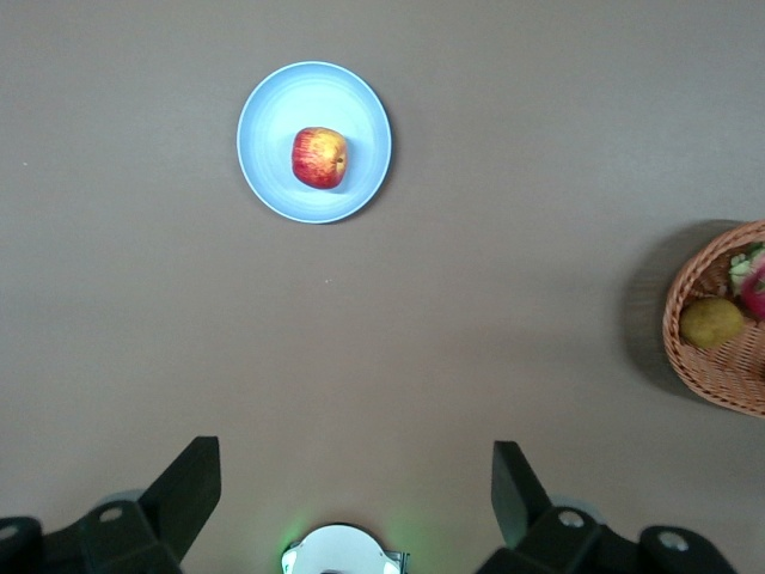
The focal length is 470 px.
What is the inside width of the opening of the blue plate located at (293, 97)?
18.7 centimeters

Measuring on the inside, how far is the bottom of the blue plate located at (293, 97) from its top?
1.5 centimeters

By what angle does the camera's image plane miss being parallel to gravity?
78°

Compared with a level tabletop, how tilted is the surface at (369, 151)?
12°

